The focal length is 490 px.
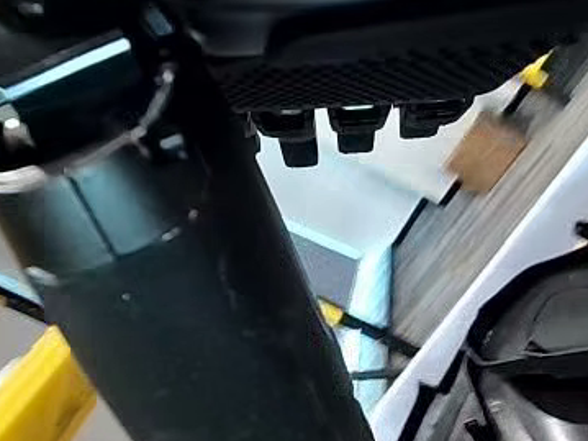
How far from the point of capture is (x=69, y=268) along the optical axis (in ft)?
0.18

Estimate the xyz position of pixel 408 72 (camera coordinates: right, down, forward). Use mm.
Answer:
(15, -19, 66)

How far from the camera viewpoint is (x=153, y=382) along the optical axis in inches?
2.31

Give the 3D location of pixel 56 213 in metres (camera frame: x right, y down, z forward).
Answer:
(-0.025, -0.001, 0.052)

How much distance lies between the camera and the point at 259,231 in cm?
6.1

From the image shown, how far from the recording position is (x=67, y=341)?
0.06 metres

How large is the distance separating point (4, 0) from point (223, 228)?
0.100 feet

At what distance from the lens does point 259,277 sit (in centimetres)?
6.0

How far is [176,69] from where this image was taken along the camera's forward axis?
5.5cm

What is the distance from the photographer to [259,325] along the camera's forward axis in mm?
60

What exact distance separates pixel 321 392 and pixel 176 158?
36 mm

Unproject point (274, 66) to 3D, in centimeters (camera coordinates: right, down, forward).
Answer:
(-0.2, -1.8, 6.2)

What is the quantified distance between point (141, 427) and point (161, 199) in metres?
0.03

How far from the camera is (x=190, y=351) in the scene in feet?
0.19

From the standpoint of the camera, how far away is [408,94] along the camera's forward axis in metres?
0.07

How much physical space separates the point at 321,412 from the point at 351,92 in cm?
4.5

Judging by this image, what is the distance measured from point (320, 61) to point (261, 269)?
26 mm
